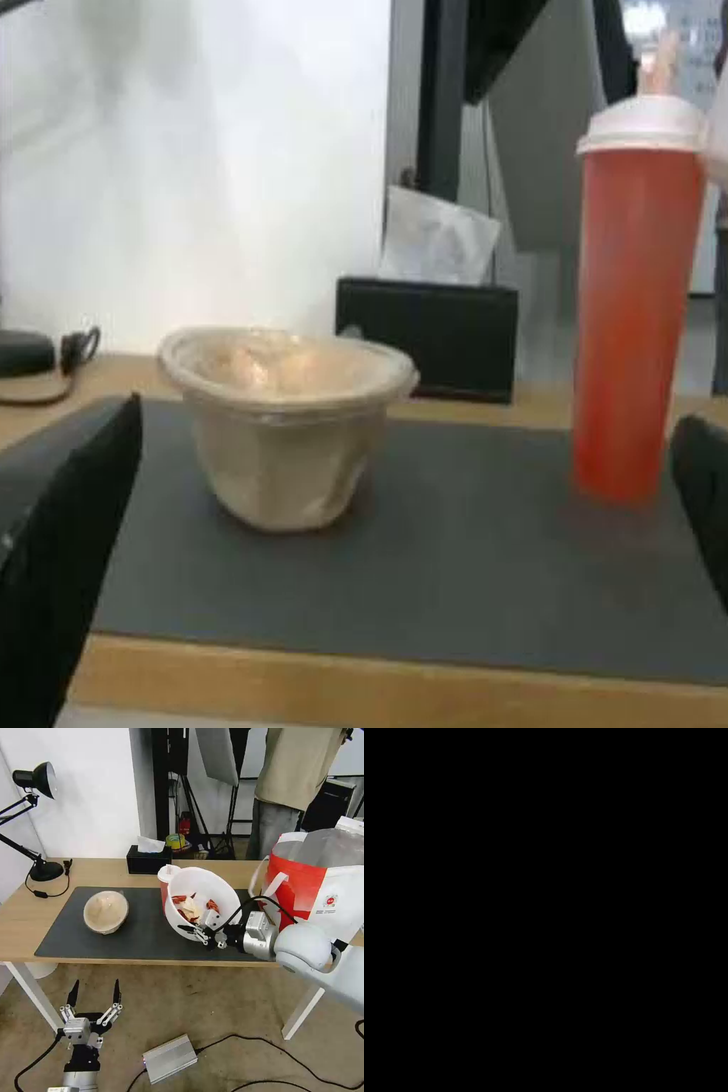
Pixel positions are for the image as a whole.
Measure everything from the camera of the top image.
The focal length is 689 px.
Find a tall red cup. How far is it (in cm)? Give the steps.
Location: (636, 310)
Edge pixels: (578, 266), (692, 268)
Span in the image = sqrt((692 - 578)**2 + (268 - 266)**2) = 114 px
True span ~ 6.9 cm
Distance = focal length * true span / span in the image = 689 * 6.9 / 114 = 41.7 cm
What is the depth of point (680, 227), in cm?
41.8
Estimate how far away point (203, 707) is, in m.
0.288
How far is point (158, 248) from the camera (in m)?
0.913
